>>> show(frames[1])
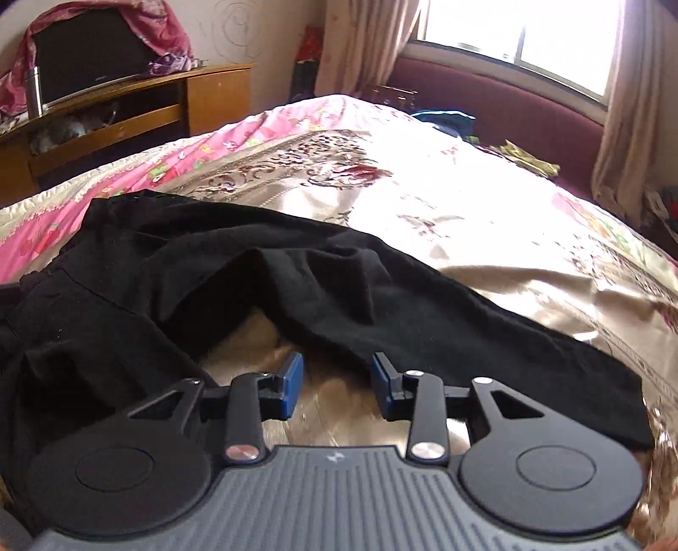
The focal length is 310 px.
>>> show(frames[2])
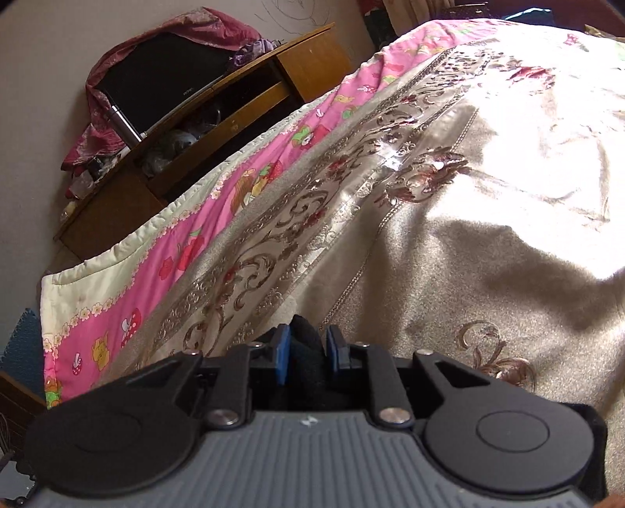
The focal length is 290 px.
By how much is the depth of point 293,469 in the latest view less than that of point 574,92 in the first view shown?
115.5 cm.
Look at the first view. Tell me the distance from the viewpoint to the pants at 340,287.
31.0 cm.
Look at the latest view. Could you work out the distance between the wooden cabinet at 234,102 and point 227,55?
38.3 cm.
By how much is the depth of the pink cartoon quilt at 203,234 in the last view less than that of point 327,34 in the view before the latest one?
126.0 cm.
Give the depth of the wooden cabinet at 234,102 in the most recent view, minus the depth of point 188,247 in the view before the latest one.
66.0 cm.
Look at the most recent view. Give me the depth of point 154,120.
103.7 cm.
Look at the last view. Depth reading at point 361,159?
30.3 cm.
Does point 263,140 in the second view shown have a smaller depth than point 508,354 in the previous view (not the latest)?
No.
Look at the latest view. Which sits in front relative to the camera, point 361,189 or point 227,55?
Point 361,189.
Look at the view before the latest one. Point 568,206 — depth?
62.9 cm.
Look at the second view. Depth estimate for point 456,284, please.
15.6 cm.
